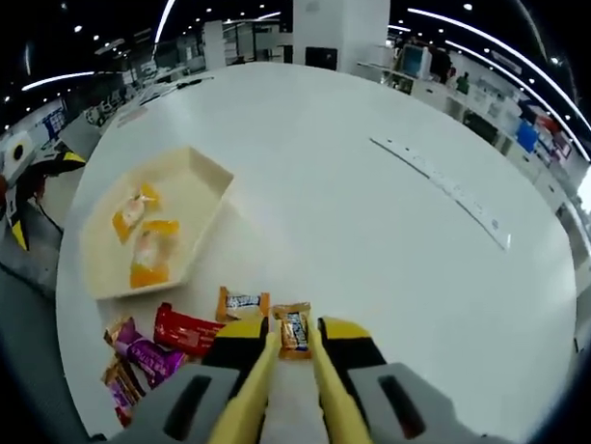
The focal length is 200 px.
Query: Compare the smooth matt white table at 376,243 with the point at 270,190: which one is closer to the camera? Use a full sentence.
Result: Of the smooth matt white table at 376,243 and the point at 270,190, the shallower in depth is the smooth matt white table at 376,243.
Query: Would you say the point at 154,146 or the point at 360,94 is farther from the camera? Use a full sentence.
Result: Between the point at 154,146 and the point at 360,94, the greater distance from the camera belongs to the point at 360,94.
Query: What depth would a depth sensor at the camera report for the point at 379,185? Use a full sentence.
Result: In this image, the depth of the point at 379,185 is roughly 23.8 cm.
